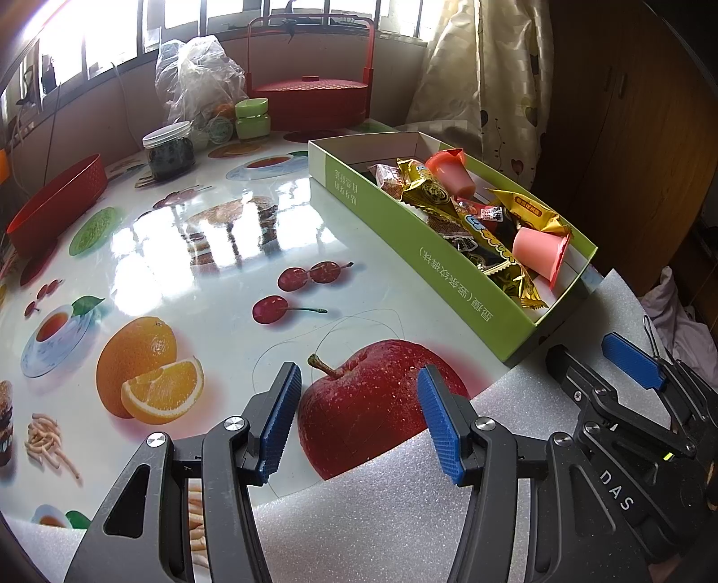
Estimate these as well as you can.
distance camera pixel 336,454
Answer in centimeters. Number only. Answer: 10.5
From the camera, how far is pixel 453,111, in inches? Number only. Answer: 23.1
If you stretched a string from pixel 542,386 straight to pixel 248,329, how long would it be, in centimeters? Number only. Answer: 16.6
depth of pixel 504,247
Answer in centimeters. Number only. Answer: 16.2
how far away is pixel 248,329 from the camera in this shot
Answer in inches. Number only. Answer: 5.5
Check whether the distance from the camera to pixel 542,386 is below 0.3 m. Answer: yes
